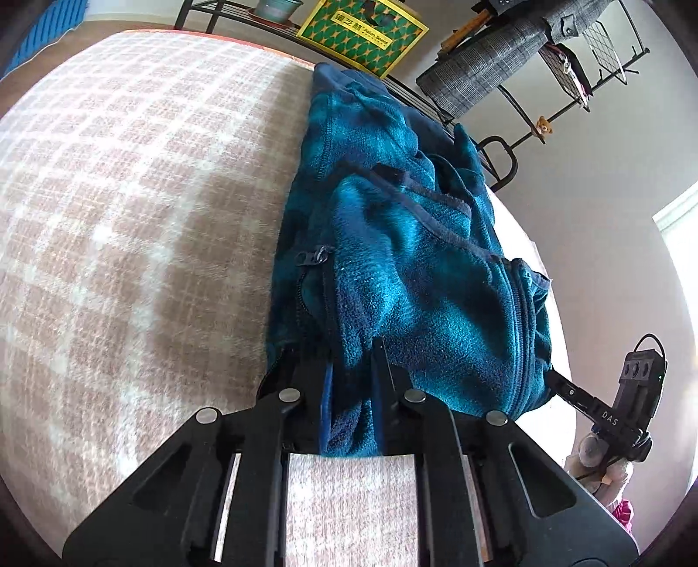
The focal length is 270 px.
### Does the point at (372, 93) fall at a range of less than 0.5 m from the camera? Reply YES or NO.
YES

### From this vantage point, how far off is the point at (308, 284)?
approx. 0.128 m

### Which has the larger depth value, the point at (474, 435) or the point at (528, 176)?
the point at (528, 176)

### Which has more distance from the camera: the point at (550, 156) or the point at (264, 373)?
the point at (550, 156)

### From where this photo was taken, how far away is the point at (425, 109)?
approx. 0.899 m

